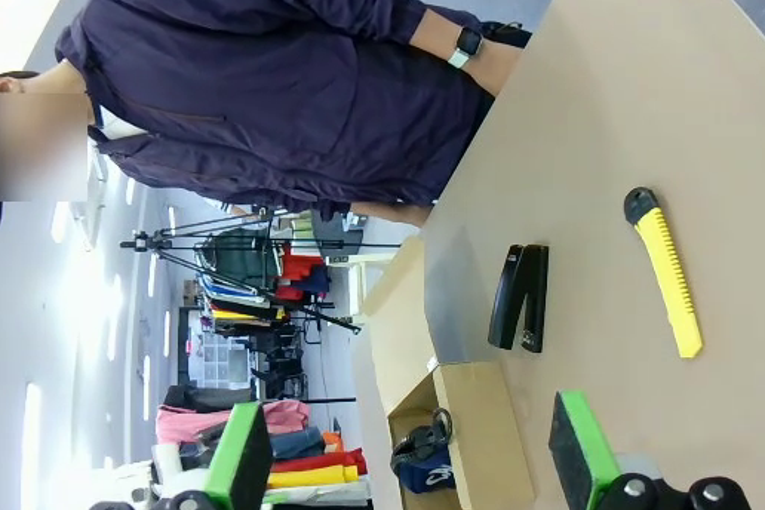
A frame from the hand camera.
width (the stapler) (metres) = 0.056
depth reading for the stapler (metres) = 0.558
